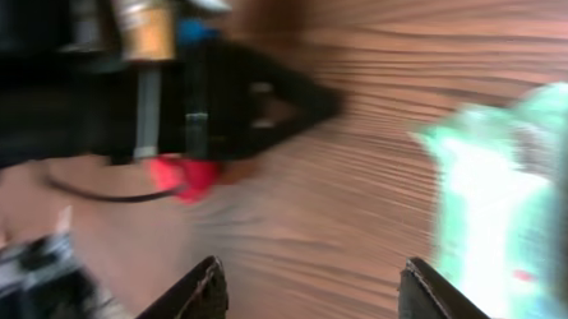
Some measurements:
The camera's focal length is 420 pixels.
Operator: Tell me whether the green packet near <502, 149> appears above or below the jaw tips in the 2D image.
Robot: In the 2D image, the green packet near <502, 149> is above the jaw tips.
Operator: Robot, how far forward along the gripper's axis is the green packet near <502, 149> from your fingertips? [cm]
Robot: 11.3 centimeters from the fingertips.
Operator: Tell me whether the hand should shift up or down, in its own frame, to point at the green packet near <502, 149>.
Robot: It's down.
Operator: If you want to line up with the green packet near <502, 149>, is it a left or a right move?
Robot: Hmm, right.
